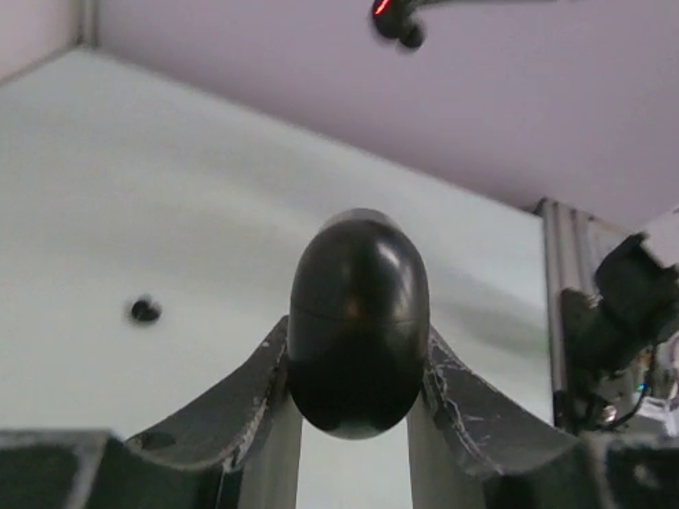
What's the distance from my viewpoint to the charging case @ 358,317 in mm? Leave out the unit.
92
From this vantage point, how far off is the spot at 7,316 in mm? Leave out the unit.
489
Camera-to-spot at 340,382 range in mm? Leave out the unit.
94
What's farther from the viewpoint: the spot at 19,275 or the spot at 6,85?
spot at 6,85
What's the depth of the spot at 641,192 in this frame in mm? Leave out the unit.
834
